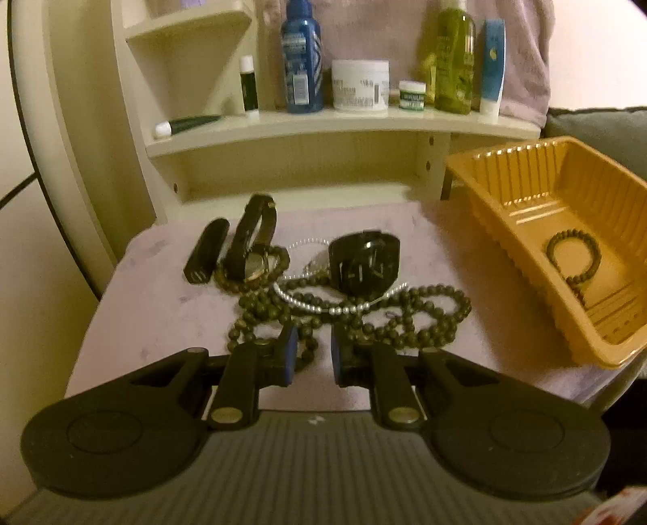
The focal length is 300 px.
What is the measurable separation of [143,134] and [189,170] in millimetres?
123

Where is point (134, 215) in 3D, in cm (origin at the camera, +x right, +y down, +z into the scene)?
(-28.5, -6.3, 41.0)

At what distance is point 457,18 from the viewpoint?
9.07 inches

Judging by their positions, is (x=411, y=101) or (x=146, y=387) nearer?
(x=146, y=387)

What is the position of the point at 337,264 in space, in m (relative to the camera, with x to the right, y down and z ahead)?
(0.015, 0.006, 0.207)

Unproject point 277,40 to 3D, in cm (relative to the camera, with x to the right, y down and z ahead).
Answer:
(-4.3, -24.0, 27.1)

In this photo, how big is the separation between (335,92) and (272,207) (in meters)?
0.149

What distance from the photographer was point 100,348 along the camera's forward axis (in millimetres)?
177

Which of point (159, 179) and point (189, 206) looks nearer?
point (159, 179)

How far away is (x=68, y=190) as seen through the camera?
0.314 m

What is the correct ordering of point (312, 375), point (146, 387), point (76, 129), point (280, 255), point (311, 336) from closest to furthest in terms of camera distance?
1. point (146, 387)
2. point (312, 375)
3. point (311, 336)
4. point (280, 255)
5. point (76, 129)

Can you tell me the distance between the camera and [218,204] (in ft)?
1.158

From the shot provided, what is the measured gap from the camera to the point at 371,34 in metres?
0.273

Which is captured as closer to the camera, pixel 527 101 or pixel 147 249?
pixel 147 249

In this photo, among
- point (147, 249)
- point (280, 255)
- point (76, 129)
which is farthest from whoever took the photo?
point (76, 129)

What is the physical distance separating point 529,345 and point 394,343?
10.2cm

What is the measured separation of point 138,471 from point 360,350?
0.079 m

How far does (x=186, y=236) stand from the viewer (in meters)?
0.285

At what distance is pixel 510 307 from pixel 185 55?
16.54 inches

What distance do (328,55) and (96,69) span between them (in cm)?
30.7

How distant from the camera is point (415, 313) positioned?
0.199 m

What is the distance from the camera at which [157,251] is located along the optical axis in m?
0.267

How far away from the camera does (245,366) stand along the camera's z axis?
0.081m
